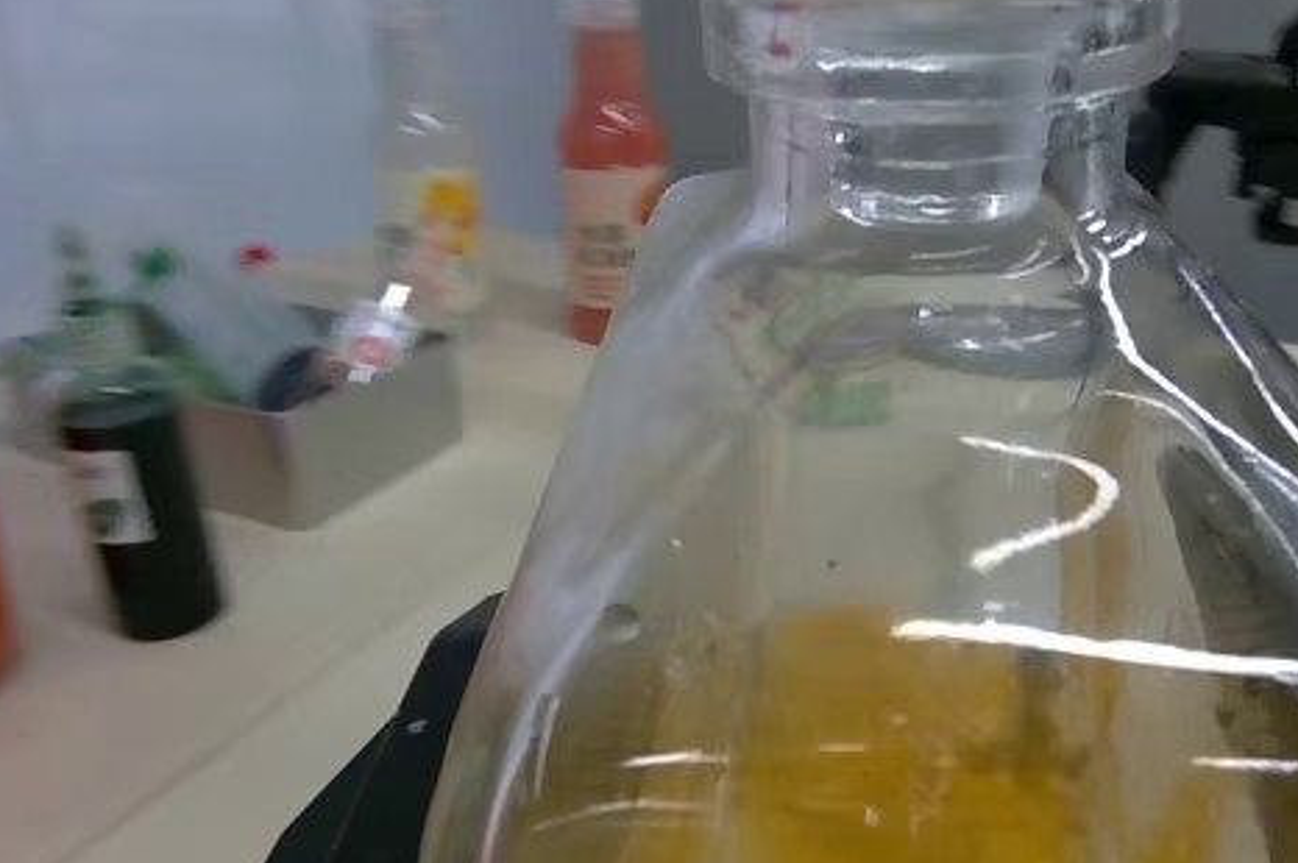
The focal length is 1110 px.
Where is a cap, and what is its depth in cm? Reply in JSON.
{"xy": [591, 9], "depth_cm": 59.2}
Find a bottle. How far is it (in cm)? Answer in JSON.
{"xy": [611, 135], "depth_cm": 61.2}
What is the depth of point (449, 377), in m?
0.51
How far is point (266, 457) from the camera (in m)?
0.44
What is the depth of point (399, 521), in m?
0.46
